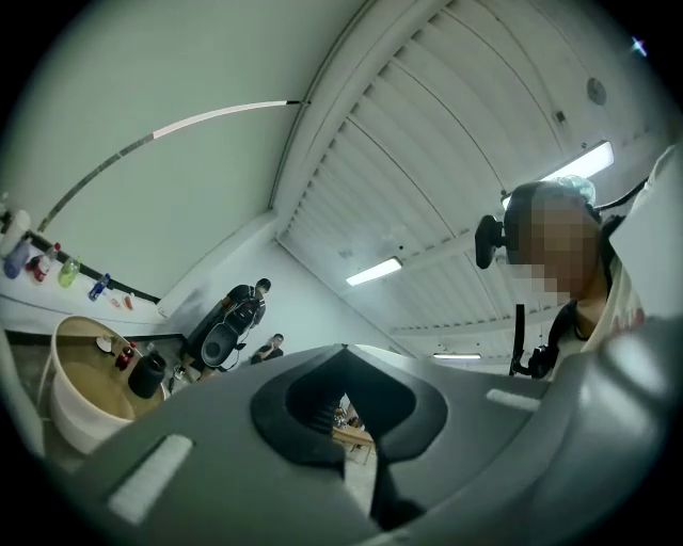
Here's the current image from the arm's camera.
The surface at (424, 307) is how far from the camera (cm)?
That's 294.1 cm.
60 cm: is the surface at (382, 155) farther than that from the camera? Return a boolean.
True
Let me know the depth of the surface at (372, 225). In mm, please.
Somewhere near 2211 mm.
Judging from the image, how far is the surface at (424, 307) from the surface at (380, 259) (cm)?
The distance is about 138.1 cm.
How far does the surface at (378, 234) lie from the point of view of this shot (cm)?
Close to 227.1 cm.
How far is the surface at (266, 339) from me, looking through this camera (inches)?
112.1 in.
